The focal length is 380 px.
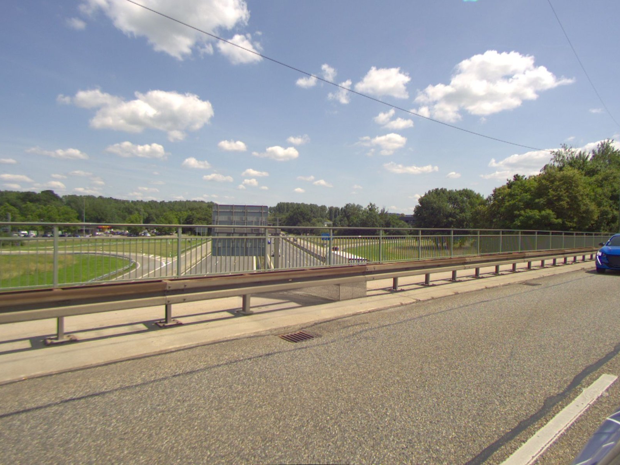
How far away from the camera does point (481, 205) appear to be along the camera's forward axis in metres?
47.3

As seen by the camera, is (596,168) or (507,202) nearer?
(507,202)

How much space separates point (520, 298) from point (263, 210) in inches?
1062

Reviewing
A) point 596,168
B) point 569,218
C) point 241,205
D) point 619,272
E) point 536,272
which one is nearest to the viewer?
point 536,272

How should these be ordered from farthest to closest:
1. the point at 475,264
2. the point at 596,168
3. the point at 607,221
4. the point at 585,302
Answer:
the point at 596,168, the point at 607,221, the point at 475,264, the point at 585,302

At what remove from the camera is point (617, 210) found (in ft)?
139

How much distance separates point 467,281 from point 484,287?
0.72m

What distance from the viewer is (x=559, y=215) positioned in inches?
1533

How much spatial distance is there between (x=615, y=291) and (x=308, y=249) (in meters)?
7.85

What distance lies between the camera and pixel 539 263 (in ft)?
51.5

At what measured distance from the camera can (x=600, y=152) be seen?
2707 inches

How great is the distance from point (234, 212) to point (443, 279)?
25.1 metres

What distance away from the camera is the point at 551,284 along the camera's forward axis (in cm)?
1070

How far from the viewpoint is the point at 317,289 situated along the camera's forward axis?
8.53 metres

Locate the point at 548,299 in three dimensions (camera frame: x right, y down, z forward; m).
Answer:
(5.11, 1.38, 8.27)

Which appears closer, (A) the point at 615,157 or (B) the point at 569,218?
(B) the point at 569,218

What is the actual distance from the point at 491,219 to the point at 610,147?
130 feet

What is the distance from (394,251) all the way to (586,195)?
34110 mm

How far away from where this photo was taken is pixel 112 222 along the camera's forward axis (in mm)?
7903

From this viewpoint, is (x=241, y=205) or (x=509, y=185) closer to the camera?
(x=241, y=205)

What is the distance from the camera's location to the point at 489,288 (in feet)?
32.1

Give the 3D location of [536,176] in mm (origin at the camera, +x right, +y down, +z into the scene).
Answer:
(27385, -6454, 46427)

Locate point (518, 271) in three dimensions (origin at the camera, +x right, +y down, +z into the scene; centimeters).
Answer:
(694, 126, 1285)
